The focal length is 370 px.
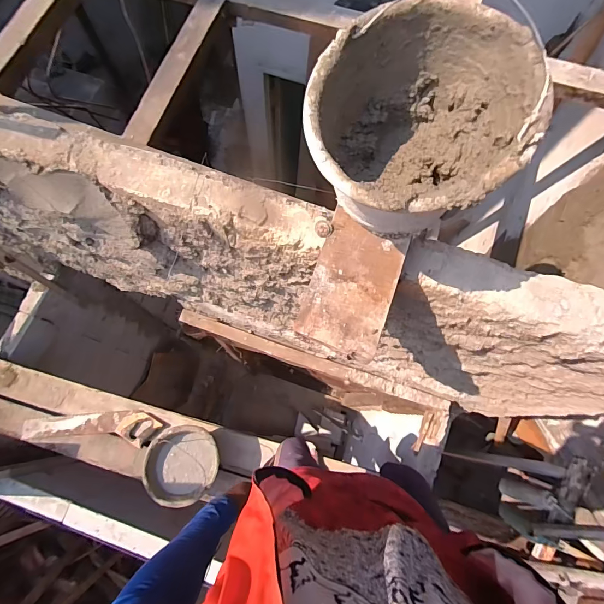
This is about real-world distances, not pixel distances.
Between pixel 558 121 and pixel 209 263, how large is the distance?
1.203m

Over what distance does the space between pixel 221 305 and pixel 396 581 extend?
904 millimetres

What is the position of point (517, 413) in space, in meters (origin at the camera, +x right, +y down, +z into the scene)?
(0.622, 0.321, 1.075)

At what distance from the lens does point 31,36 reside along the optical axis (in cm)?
74.3

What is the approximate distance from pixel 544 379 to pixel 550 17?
6.593ft

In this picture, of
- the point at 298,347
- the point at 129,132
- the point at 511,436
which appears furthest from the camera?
the point at 511,436

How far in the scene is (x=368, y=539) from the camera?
1.241 feet

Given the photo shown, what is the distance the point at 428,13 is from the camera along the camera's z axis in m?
0.414

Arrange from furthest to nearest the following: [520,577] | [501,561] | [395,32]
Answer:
1. [395,32]
2. [501,561]
3. [520,577]

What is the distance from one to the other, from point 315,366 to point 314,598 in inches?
36.87

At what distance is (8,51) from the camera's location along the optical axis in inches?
28.32

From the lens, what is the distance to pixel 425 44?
0.442 metres

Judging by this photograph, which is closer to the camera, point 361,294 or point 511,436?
point 361,294

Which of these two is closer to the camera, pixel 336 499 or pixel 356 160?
pixel 336 499

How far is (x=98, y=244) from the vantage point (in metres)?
0.885

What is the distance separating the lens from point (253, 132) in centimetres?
239.7

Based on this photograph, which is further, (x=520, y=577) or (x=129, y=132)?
(x=129, y=132)

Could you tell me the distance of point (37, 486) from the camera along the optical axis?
147.3 centimetres

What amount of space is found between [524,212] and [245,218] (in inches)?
42.51

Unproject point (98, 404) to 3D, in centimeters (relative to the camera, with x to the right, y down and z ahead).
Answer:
(-76.2, 38.3, 133.8)

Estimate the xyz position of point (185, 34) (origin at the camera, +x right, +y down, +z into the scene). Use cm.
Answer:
(-25.6, -58.9, 80.4)

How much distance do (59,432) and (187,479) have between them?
0.522 meters

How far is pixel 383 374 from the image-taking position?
46.75 inches
